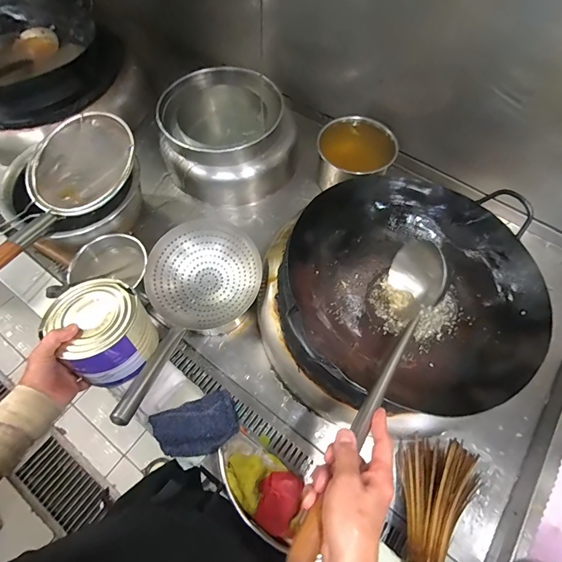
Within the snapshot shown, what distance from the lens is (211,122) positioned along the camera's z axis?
0.94 metres

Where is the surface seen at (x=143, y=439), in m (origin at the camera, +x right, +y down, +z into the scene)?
(-0.525, 0.602, 1.314)

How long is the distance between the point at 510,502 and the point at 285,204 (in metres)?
0.80

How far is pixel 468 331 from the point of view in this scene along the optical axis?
0.63m

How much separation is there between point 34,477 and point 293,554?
4.428ft

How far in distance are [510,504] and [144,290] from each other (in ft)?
2.64

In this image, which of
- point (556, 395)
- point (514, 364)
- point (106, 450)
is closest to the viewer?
point (514, 364)

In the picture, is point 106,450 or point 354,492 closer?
point 354,492

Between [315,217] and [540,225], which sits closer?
[315,217]

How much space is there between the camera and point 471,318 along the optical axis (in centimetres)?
63.5

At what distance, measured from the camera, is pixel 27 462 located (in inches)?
49.91

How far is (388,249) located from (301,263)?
0.20 meters

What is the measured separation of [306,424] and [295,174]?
0.64 m

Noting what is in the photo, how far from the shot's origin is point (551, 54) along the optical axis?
820 millimetres

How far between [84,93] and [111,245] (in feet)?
1.58

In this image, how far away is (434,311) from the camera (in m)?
0.66

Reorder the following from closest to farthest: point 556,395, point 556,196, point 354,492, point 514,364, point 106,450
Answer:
point 354,492
point 514,364
point 556,395
point 556,196
point 106,450

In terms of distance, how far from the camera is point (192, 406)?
1.965 ft

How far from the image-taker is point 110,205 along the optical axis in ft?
2.49

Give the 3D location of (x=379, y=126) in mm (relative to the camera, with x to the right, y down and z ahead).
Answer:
(244, -382, 851)

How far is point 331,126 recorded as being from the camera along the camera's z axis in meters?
0.86

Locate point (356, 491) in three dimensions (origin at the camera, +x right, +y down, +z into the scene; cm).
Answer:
(7.6, 20.9, 34.4)

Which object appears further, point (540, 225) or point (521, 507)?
point (540, 225)
